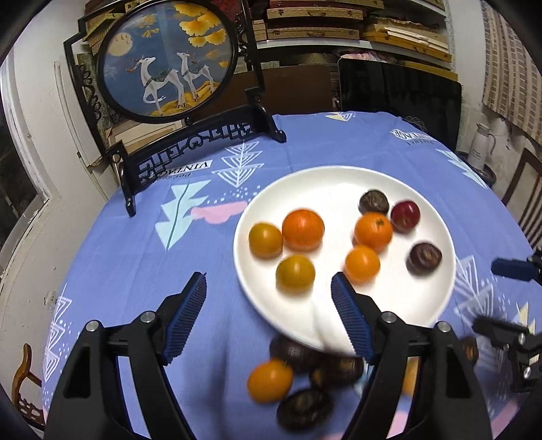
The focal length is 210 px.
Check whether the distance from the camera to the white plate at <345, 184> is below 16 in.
yep
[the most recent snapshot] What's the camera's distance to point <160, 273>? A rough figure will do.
From the lens, point <160, 273> is about 10 in away.
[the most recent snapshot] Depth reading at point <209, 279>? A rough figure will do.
Along the camera's viewing axis, point <209, 279> is 9 in out.
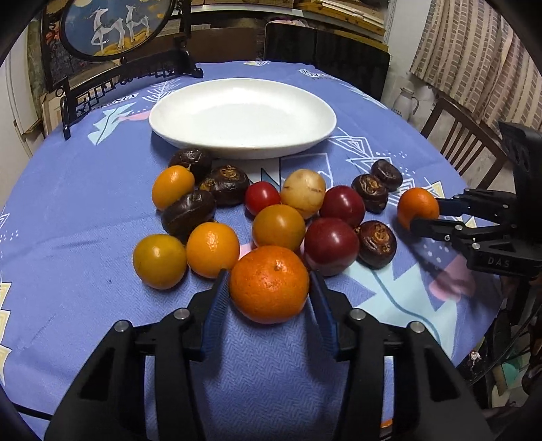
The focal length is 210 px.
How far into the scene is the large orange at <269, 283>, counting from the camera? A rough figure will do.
The photo places the large orange at <269, 283> at a depth of 4 in.
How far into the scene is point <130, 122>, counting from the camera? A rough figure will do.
Point <130, 122> is at a depth of 10 in.
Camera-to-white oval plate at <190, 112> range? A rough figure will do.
The depth of the white oval plate at <190, 112> is 11 in.
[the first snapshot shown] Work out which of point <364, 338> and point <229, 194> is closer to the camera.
From the camera's viewpoint, the closer of point <364, 338> and point <229, 194> is point <364, 338>.
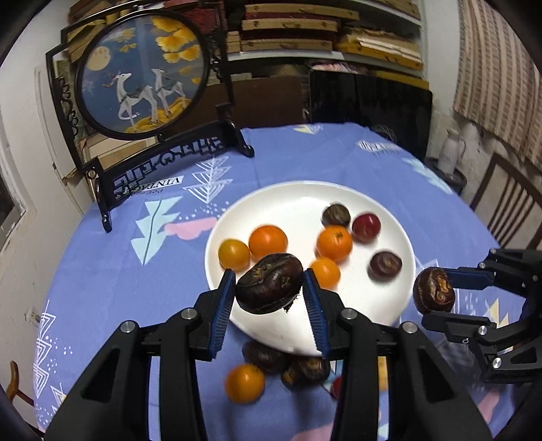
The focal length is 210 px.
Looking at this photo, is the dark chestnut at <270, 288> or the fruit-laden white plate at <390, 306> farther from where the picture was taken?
Of the dark chestnut at <270, 288> and the fruit-laden white plate at <390, 306>, the more distant from the viewpoint is the fruit-laden white plate.
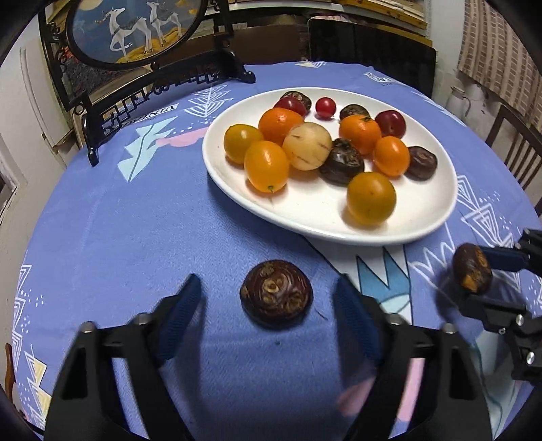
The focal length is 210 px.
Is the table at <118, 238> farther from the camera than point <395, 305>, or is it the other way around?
Between the table at <118, 238> and point <395, 305>, the one lying at greater depth is the table at <118, 238>.
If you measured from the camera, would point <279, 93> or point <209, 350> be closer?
Of point <279, 93> and point <209, 350>, the shallower in depth is point <209, 350>.
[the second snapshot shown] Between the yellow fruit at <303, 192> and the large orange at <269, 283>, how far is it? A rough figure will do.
The segment joining the large orange at <269, 283> and the yellow fruit at <303, 192> has a length of 3 in.
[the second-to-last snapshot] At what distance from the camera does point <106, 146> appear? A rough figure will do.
Looking through the camera, point <106, 146> is about 37 in away.
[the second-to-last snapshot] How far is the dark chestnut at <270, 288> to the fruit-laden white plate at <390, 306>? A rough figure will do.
From the dark chestnut at <270, 288> to the fruit-laden white plate at <390, 306> it is 6 in.
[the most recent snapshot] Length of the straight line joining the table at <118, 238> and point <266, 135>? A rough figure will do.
A string stretched from the table at <118, 238> to point <266, 135> would measure 7 in.
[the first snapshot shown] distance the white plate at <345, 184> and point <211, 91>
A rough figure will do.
Measured in 3D, the distance from the white plate at <345, 184> to point <211, 91> is 13 in.
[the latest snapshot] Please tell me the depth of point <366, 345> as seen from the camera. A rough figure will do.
Along the camera's viewing axis, point <366, 345> is 3 in out.
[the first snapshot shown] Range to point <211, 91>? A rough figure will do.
The distance between the lens and point <211, 91> is 15 in.
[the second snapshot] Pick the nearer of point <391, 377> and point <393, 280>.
Of point <391, 377> and point <393, 280>, the lower depth value goes to point <391, 377>.
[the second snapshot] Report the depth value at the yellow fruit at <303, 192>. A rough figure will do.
The camera is separated from the yellow fruit at <303, 192> by 6 in.
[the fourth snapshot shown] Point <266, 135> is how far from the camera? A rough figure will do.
Point <266, 135> is at a depth of 7 in.
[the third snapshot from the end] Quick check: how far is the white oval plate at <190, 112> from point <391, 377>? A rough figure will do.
The distance of the white oval plate at <190, 112> from point <391, 377> is about 15 in.
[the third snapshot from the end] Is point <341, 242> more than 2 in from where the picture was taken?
yep
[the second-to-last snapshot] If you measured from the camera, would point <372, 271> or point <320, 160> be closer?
Between point <372, 271> and point <320, 160>, the one more in the foreground is point <372, 271>.
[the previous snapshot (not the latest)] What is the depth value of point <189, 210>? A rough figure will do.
Relative to the camera, point <189, 210> sits at a depth of 14 in.
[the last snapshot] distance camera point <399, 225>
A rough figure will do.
The camera is separated from point <399, 225> by 5 in.
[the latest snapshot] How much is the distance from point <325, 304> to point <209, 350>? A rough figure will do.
The 3D distance between point <325, 304> and point <209, 350> comes to 3 in.
